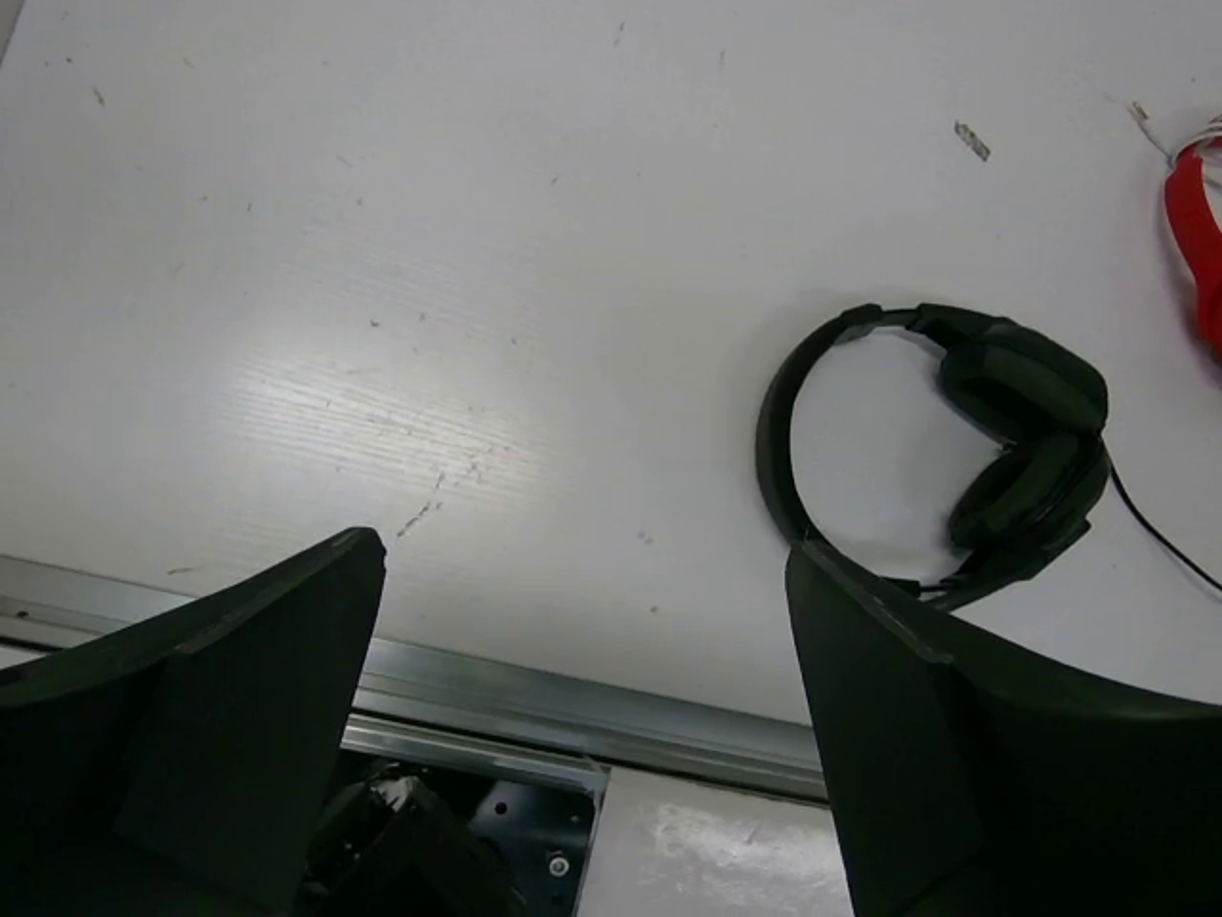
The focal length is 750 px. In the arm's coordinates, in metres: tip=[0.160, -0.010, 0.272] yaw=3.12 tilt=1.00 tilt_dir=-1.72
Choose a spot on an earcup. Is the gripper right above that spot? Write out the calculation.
Earcup: at (1028, 390)
Going straight down, the gripper lands at: (506, 543)
Gap right in the picture ≈ 0.277 m
Gap up in the picture ≈ 0.084 m
Picture right, in the arm's axes = (cos(yaw), sin(yaw)) = (cos(3.12), sin(3.12)) = (-1.000, 0.022)
Picture up, in the arm's axes = (-sin(yaw), cos(yaw)) = (-0.022, -1.000)
Move = gap right × picture right + gap up × picture up = 0.277 × (-1.000, 0.022) + 0.084 × (-0.022, -1.000) = (-0.279, -0.078) m
New position = tip + move = (0.160, -0.010) + (-0.279, -0.078) = (-0.119, -0.088) m
Distance to move = √((-0.279)² + (-0.078)²) = 0.290 m
Lined up (within 0.02 m)? 0.290 ≥ 0.02, so no
